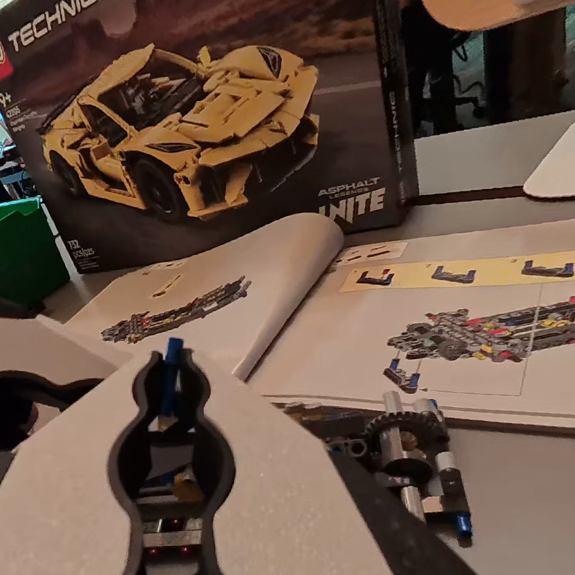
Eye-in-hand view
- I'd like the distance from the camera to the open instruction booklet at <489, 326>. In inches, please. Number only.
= 12.0
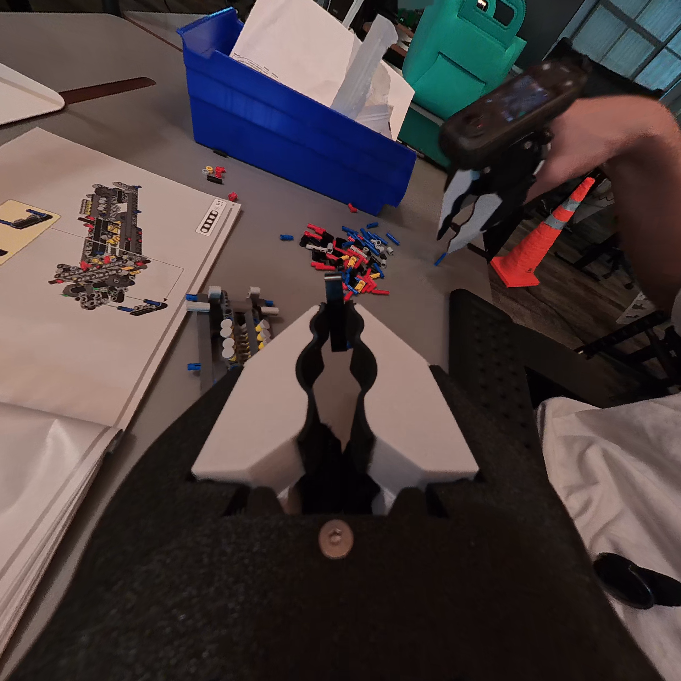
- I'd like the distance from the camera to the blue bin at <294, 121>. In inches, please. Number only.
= 13.3
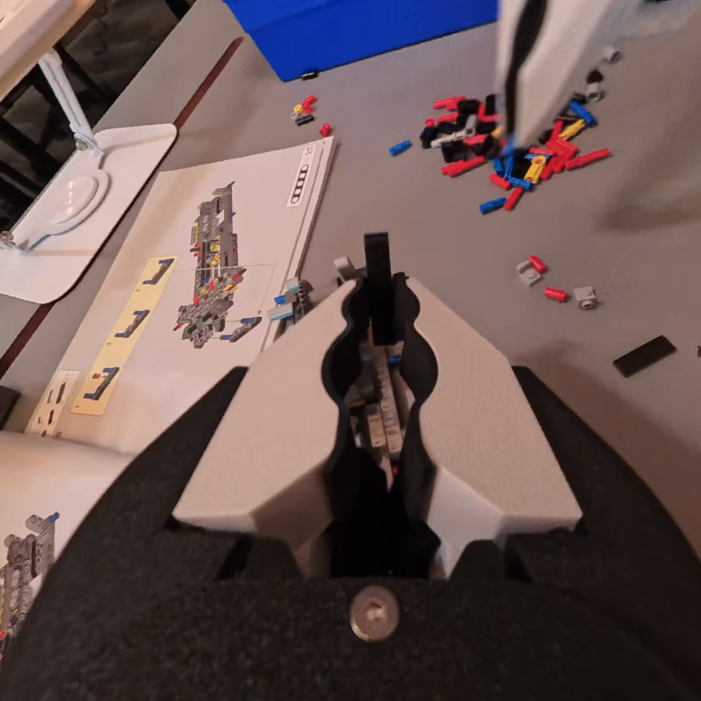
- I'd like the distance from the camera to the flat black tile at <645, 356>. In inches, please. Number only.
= 6.6
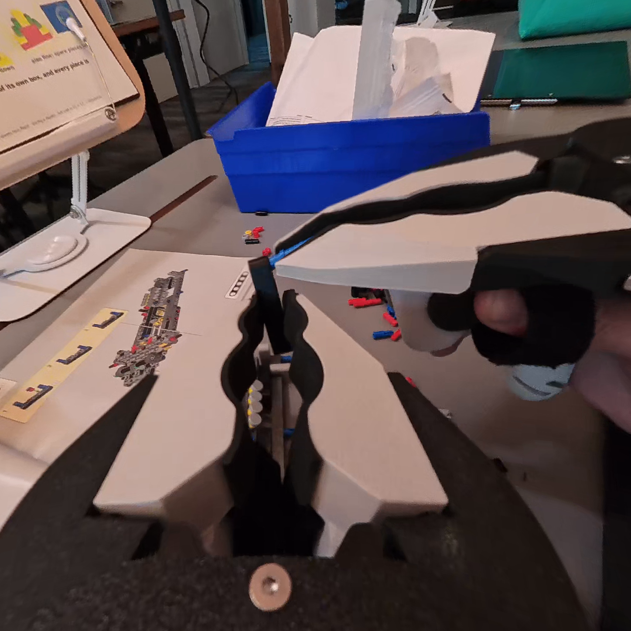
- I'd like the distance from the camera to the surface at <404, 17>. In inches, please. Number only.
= 208.3
